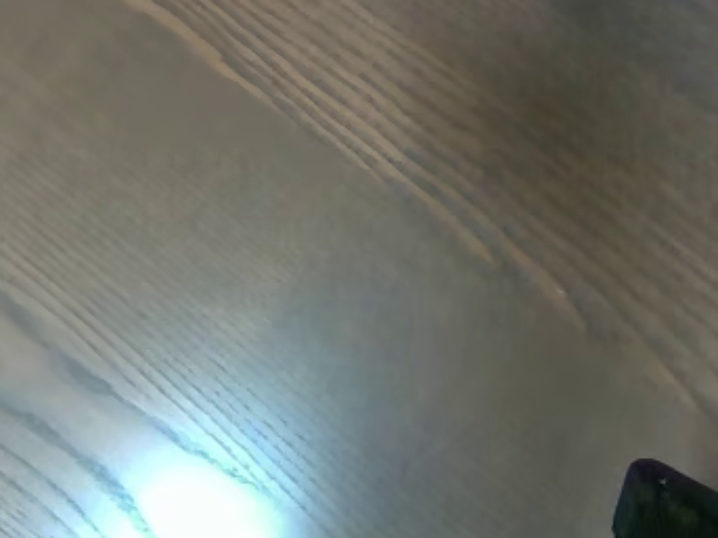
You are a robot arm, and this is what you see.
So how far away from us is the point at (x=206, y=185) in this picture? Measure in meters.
Approximately 0.398 m
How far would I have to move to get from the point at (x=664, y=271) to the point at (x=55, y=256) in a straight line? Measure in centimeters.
Approximately 35.3 cm
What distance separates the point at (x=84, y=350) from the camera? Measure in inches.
Approximately 15.3 in
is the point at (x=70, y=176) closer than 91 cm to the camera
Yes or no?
Yes
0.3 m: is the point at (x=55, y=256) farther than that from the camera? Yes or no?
Yes
